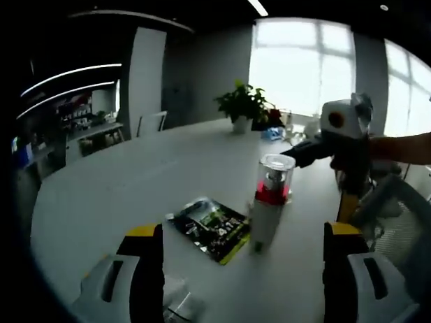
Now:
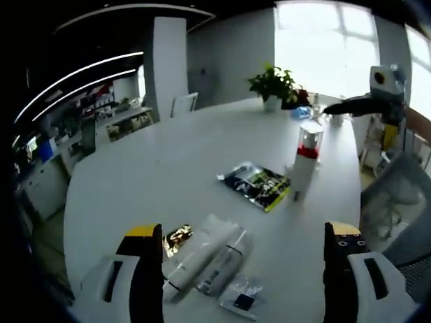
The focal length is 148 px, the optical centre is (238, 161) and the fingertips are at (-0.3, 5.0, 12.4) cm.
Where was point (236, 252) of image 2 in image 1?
[179, 318]
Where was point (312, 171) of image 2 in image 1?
[280, 213]
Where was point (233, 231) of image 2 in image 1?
[178, 290]
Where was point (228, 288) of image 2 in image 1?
out of view
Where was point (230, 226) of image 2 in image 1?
[176, 282]
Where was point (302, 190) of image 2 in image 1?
[266, 240]
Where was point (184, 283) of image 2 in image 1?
out of view
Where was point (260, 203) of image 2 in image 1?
[214, 252]
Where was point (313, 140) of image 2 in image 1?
[279, 179]
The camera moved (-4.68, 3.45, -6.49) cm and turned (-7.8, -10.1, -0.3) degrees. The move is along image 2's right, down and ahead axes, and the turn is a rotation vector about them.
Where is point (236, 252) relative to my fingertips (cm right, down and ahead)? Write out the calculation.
In image 1: (179, 318)
Lens distortion: too large to triangulate
Depth by eye ≈ 18.2 cm
Right of the camera ≈ -0.3 cm
Down from the camera ≈ 12.8 cm
Offset = (right, down, depth) - fingertips = (-0.3, 12.8, 18.2) - (-0.3, 5.0, 12.4) = (0.0, 7.8, 5.8) cm
Would the fingertips close on that exact spot? no
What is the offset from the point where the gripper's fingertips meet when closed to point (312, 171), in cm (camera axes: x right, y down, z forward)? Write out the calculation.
In image 1: (280, 213)
Lens distortion: too large to triangulate
Depth by eye ≈ 23.2 cm
Right of the camera ≈ 12.7 cm
Down from the camera ≈ 1.7 cm
Offset = (right, down, depth) - fingertips = (12.7, 1.7, 23.2) - (-0.3, 5.0, 12.4) = (13.0, -3.3, 10.8) cm
Would the fingertips close on that exact spot? no
